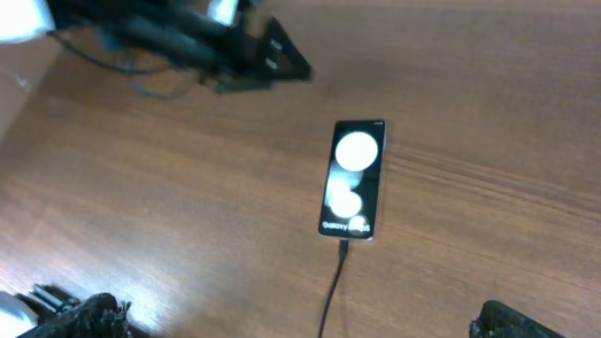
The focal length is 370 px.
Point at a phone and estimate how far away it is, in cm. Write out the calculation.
Pixel: (359, 136)
Edge pixels: (328, 175), (379, 181)
Size in pixels = sqrt((379 - 328)**2 + (181 - 175)**2) = 51 px
True size ~ 6.8 cm
Depth = focal length * true size / size in pixels = 370 * 6.8 / 51 = 49.3 cm
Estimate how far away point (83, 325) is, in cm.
7.9
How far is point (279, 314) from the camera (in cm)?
45.1
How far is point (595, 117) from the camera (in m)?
0.419
